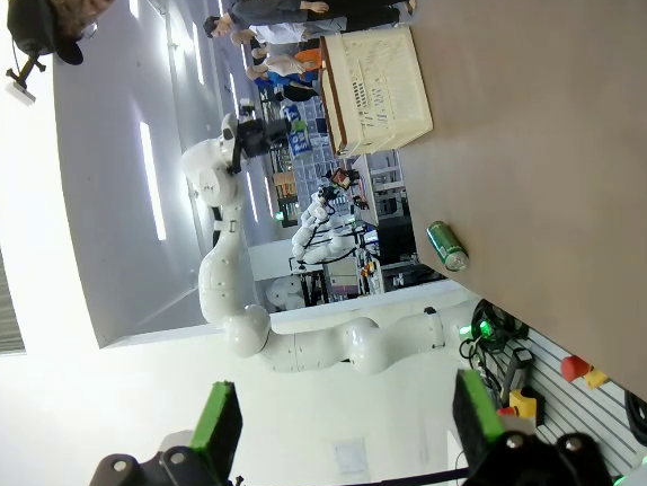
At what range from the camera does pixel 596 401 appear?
0.516 meters

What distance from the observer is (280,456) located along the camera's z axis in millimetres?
1940

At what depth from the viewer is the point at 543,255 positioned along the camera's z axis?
47.1 centimetres

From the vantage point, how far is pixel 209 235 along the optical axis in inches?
160.11

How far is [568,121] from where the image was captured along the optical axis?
1.170ft

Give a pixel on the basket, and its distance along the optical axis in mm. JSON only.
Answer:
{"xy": [379, 77], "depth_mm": 789}

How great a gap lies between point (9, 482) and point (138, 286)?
202.7 cm

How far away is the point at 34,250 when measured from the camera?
5.990 feet

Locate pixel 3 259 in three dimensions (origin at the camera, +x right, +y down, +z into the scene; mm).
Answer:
(-1814, 78, 1842)

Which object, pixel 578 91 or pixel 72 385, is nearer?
pixel 578 91

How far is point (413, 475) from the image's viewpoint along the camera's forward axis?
1.925m

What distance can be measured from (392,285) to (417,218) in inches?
84.27

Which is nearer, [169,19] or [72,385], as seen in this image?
[72,385]

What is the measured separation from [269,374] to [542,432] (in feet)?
4.562

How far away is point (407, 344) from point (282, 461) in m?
1.378

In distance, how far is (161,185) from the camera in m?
3.092

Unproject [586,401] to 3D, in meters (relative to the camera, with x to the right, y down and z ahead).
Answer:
(0.437, 0.255, 0.545)

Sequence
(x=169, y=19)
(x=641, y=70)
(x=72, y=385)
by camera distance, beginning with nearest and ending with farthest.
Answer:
1. (x=641, y=70)
2. (x=72, y=385)
3. (x=169, y=19)
